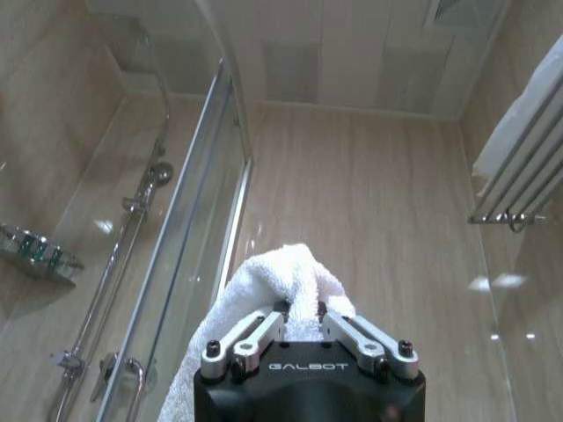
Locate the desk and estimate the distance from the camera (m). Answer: I don't see the desk anywhere in the frame.
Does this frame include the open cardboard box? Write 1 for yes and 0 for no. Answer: 0
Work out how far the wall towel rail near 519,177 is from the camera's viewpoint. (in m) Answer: I'd say 0.84 m.
